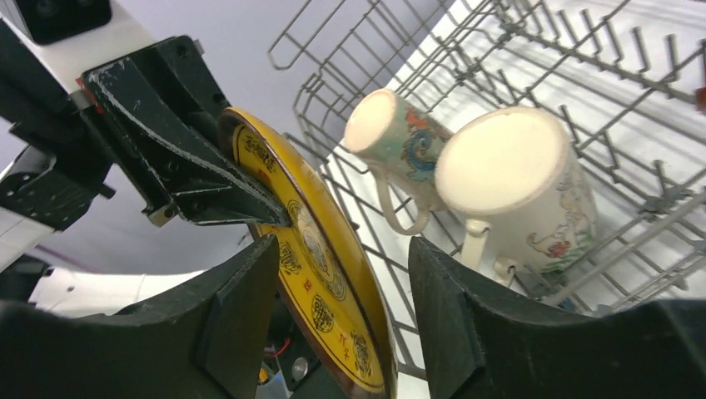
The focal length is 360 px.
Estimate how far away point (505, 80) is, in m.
0.47
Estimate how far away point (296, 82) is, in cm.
68.7
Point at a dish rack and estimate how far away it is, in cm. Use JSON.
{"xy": [557, 56], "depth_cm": 44.7}
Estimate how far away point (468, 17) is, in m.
0.58
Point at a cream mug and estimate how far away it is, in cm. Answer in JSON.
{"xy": [395, 137], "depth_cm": 34.7}
